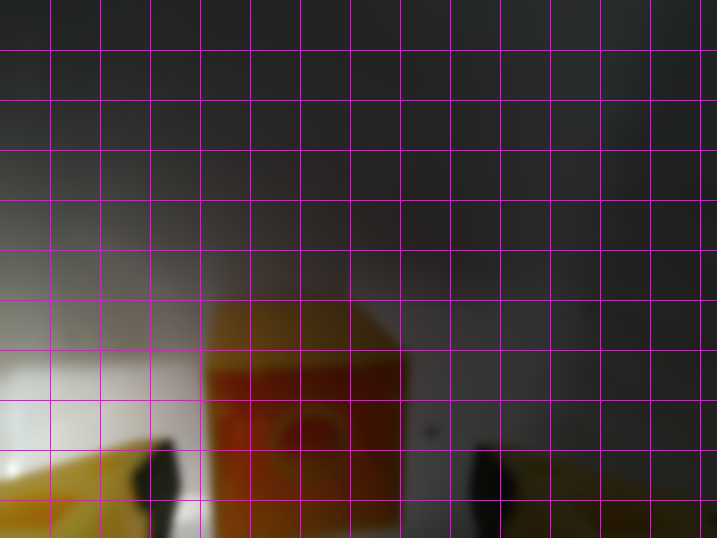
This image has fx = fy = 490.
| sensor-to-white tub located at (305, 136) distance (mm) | 107 |
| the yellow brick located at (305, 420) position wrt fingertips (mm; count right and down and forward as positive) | (-3, -17, -7) |
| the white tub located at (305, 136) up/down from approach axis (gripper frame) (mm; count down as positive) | -55 |
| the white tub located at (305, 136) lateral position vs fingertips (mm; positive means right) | -5 |
